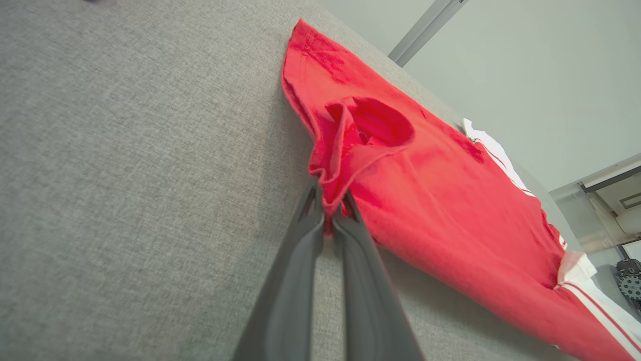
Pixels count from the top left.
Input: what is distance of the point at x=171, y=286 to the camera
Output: Approximately 9.7cm
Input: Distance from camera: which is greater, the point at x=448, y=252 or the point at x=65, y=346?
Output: The point at x=448, y=252
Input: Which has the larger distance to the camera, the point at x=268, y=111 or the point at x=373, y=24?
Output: The point at x=373, y=24
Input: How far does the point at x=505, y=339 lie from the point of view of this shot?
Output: Approximately 18.4cm
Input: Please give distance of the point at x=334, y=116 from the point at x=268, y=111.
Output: Approximately 4.3cm
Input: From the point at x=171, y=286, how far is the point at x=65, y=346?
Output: Approximately 3.5cm
